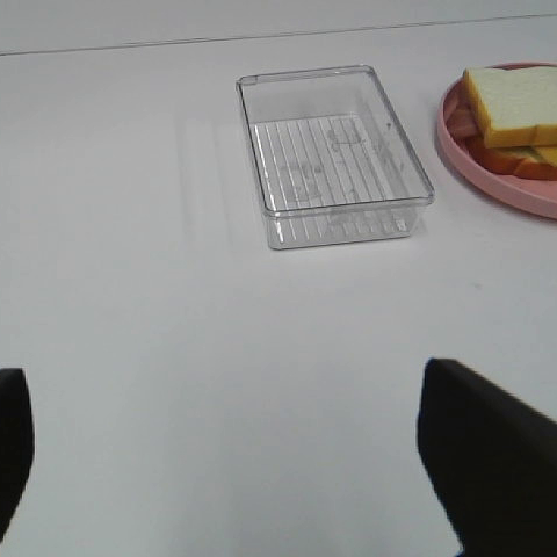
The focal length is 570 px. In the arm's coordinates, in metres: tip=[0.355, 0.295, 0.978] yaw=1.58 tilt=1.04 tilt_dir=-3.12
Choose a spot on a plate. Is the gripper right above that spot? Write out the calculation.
Plate: at (547, 197)
Going straight down, the gripper lands: below the image
Error right in the image ≈ 0.265 m
Error up in the image ≈ 0.278 m
Image right, in the arm's axes = (cos(yaw), sin(yaw)) = (cos(1.58), sin(1.58)) = (-0.009, 1.000)
Image up, in the arm's axes = (-sin(yaw), cos(yaw)) = (-1.000, -0.009)
Move = error right × image right + error up × image up = 0.265 × (-0.009, 1.000) + 0.278 × (-1.000, -0.009) = (-0.280, 0.262) m
New position = tip + move = (0.355, 0.295) + (-0.280, 0.262) = (0.075, 0.557) m
Distance to move = √((-0.280)² + 0.262²) = 0.383 m
Lined up (within 0.02 m)? 0.383 ≥ 0.02, so no
